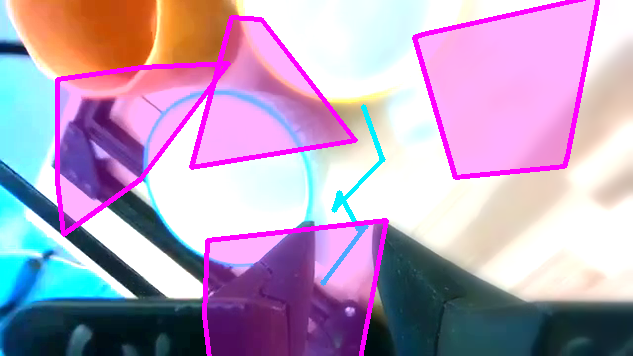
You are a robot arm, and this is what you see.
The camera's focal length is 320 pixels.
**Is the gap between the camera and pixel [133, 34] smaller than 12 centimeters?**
no

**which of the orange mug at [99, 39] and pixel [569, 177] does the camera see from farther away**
pixel [569, 177]

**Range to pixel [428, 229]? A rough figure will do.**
28 centimeters

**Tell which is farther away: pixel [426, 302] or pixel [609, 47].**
pixel [609, 47]

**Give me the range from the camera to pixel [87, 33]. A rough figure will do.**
19 centimeters

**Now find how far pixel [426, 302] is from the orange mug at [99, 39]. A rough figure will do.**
24 centimeters

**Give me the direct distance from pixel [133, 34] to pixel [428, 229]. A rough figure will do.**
28 centimeters

